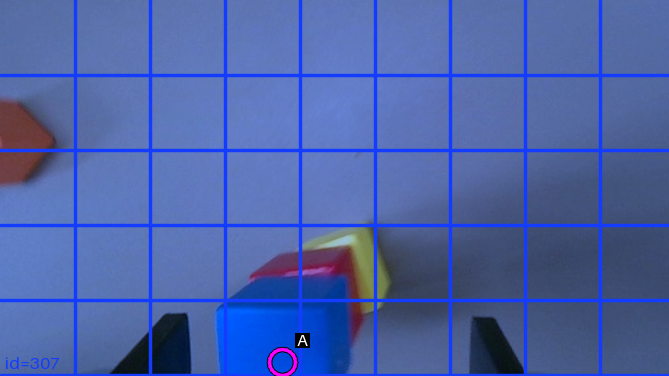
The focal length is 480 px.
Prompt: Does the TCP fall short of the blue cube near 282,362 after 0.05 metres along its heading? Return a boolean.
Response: False

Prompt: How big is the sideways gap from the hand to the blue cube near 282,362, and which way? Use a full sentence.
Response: The horizontal offset in the image from the tool tip to the blue cube near 282,362 is 0.024 metres left.

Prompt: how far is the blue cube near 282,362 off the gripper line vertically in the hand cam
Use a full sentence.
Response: The up/down move of the end effector in its own frame that lines it up with the blue cube near 282,362 is 0.032 metres down.

